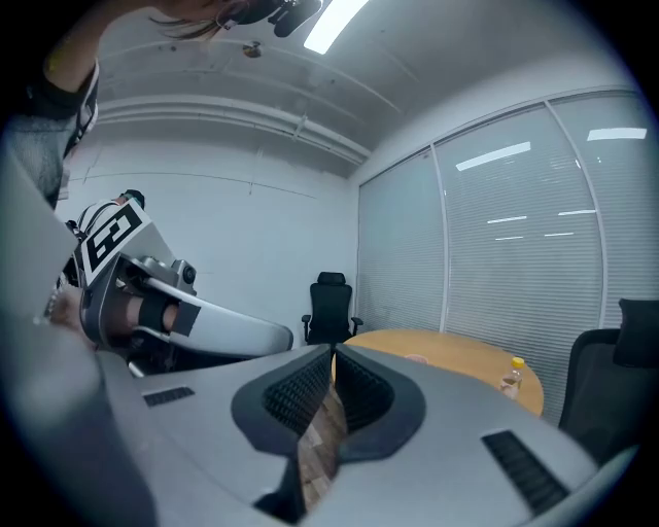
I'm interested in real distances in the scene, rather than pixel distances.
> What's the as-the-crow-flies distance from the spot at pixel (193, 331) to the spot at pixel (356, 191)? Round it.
7 feet.
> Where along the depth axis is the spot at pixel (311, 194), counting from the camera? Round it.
6 feet.
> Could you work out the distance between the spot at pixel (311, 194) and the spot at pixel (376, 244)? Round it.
3 feet.
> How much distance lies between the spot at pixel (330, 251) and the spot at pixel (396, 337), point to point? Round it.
4 feet.
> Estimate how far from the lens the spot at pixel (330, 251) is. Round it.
7 feet.
